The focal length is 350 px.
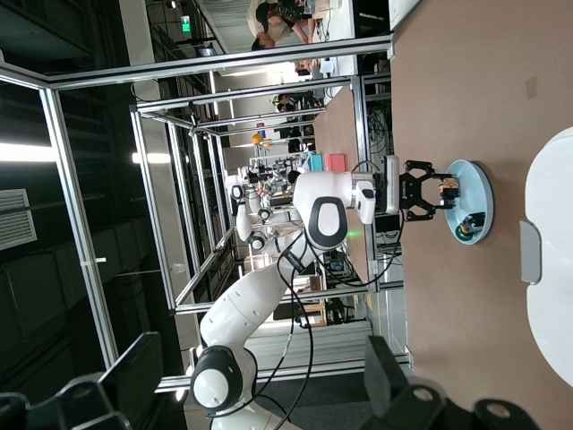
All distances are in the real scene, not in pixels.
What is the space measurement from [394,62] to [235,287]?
90.8 cm

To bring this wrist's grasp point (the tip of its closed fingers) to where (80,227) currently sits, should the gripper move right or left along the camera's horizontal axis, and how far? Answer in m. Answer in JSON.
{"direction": "left", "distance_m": 0.732}

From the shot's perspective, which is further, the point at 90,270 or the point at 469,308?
the point at 90,270

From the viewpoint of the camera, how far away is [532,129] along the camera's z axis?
54.2cm

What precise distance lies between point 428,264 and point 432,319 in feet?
0.543

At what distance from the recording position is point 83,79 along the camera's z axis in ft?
3.800

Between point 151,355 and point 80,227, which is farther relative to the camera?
point 80,227

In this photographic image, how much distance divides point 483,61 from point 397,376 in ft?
2.368

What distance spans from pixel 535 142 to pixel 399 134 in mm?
657

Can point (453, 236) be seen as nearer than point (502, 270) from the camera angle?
No

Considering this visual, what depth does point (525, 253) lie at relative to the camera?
349 millimetres

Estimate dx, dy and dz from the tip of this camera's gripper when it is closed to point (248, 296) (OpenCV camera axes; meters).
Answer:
(-0.075, 0.108, 0.569)

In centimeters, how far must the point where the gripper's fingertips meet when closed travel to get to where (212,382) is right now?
57.6

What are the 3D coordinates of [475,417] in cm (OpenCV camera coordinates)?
(5.3, 5.6, 9.6)

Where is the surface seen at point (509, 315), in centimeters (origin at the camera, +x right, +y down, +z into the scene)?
(41.8, 18.8, 65.0)

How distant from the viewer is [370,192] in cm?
71.7

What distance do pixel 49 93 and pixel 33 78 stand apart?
7.0cm

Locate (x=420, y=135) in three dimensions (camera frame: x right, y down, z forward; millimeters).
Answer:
(379, -233, 997)

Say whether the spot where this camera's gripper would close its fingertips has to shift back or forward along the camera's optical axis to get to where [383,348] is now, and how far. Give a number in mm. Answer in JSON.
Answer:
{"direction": "back", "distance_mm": 30}

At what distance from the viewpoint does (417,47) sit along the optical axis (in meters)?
0.949

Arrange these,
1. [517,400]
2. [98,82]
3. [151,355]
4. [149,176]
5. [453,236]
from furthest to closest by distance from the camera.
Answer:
1. [149,176]
2. [98,82]
3. [453,236]
4. [517,400]
5. [151,355]

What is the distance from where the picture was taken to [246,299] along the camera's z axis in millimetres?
731

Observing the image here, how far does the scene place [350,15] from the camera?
179.9cm

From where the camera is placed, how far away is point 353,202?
2.430 feet

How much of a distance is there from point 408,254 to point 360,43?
0.735 meters

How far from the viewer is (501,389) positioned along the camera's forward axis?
0.703 meters

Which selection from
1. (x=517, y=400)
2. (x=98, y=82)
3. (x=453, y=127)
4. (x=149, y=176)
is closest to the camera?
(x=517, y=400)
